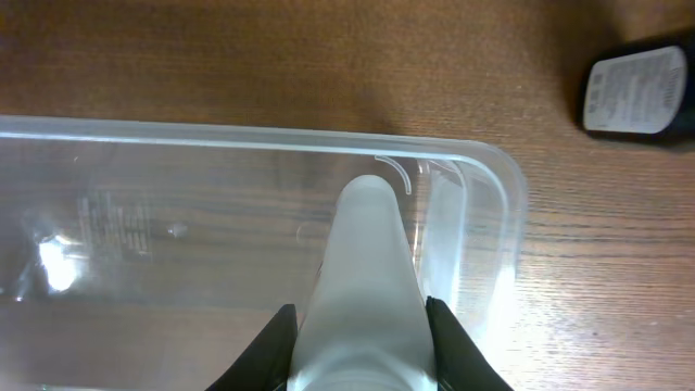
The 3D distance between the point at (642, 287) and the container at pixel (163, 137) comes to 29 centimetres.
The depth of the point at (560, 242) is 22 centimetres.
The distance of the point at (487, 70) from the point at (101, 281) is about 27 centimetres.
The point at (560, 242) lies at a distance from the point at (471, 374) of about 20 centimetres.
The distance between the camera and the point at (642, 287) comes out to 23 centimetres.
